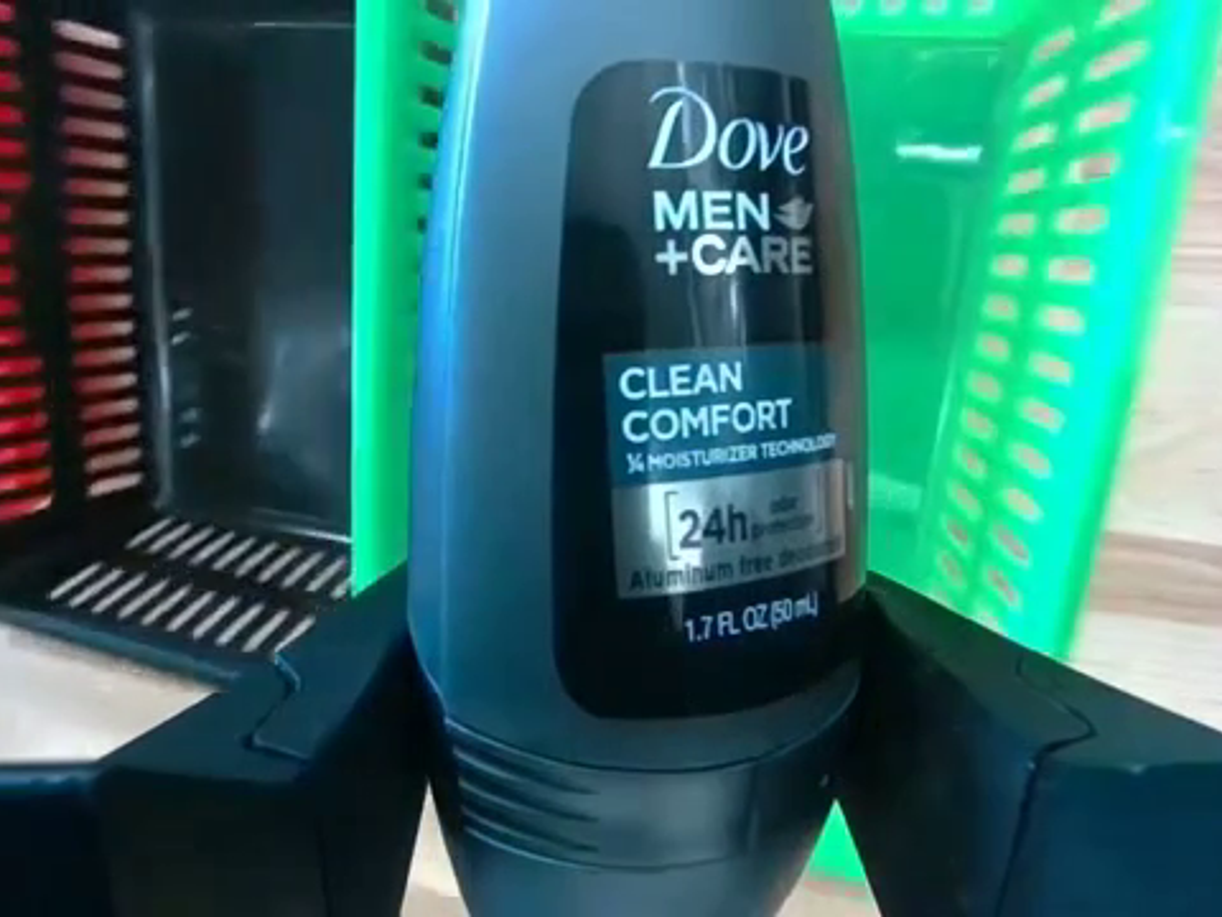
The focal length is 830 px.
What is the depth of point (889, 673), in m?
0.079
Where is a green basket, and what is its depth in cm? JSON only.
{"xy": [1027, 100], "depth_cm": 14.1}
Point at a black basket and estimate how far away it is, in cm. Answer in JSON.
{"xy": [133, 126], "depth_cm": 20.5}
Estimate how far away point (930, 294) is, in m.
0.160
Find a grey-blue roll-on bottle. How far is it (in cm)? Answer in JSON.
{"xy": [637, 569], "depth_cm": 6.9}
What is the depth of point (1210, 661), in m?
0.161
